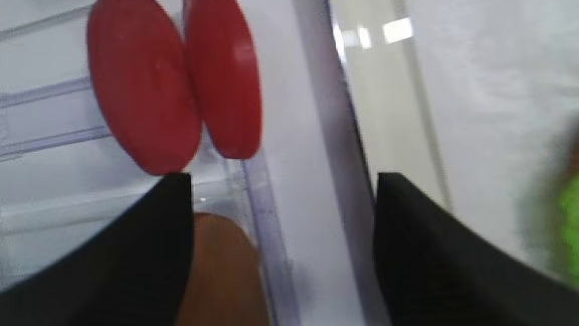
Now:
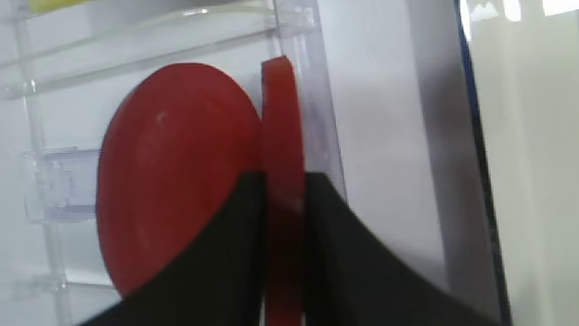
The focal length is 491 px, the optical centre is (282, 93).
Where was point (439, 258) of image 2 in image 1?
[313, 124]
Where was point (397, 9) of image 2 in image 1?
out of view
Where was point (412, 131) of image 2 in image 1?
[291, 40]
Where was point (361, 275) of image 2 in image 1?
on the gripper
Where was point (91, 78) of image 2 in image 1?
[25, 31]
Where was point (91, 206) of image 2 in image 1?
[26, 143]
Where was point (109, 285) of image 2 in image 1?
[45, 209]
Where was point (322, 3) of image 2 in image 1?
out of view
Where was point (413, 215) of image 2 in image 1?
[294, 98]
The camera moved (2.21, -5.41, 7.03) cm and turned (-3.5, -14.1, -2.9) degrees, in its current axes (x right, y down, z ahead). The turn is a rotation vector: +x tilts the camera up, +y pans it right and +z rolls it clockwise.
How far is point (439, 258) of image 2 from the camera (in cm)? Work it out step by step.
In image 1: (313, 124)
Lens distortion: small
With the camera's turn undone = (313, 124) rotated by (3.5, 14.1, 2.9) degrees = (438, 99)
Parallax in y = 99 - 258 = -159 px
Pixels from centre = 99 - 93 = 6 px
Depth = (focal length * move down - pixels from centre * move ahead) / parallax = (491 * (-5.41) - 6 * 7.03) / (-159) = (-2656.31 - 42.18) / (-159) = -2698.49 / (-159) = 17.0 cm
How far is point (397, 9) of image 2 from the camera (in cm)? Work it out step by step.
In image 1: out of view, so can't triangulate
Depth: about 17.2 cm
